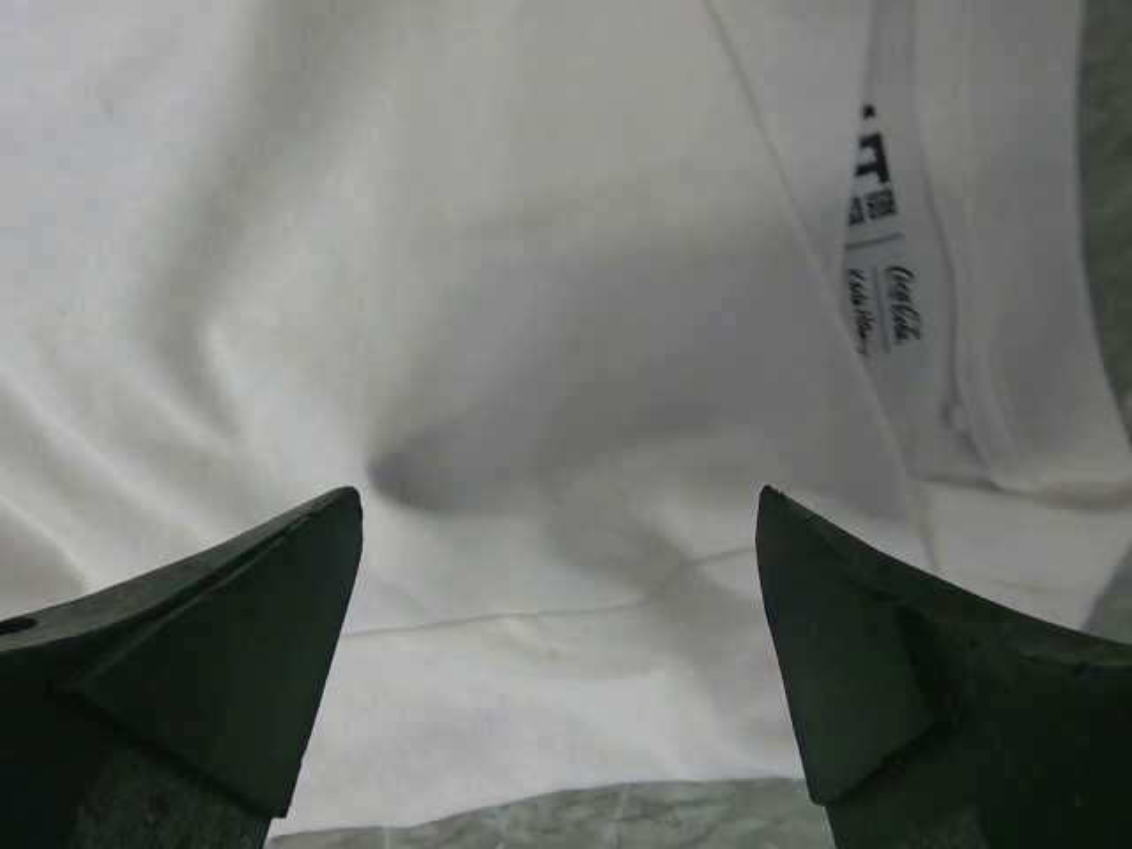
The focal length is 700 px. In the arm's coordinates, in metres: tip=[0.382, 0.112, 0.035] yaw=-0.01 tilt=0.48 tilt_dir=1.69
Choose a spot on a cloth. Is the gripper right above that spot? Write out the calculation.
Cloth: at (497, 266)
Where the gripper would land: (564, 464)
Error right in the image ≈ -0.013 m
Error up in the image ≈ 0.048 m
Image right, in the arm's axes = (cos(yaw), sin(yaw)) = (cos(-0.01), sin(-0.01)) = (1.000, -0.010)
Image up, in the arm's axes = (-sin(yaw), cos(yaw)) = (0.010, 1.000)
Move = error right × image right + error up × image up = -0.013 × (1.000, -0.010) + 0.048 × (0.010, 1.000) = (-0.013, 0.048) m
Target = tip + move = (0.382, 0.112) + (-0.013, 0.048) = (0.369, 0.160) m
Length of the move = √((-0.013)² + 0.048²) = 0.050 m
Lined up (within 0.02 m)? 0.050 ≥ 0.02, so no
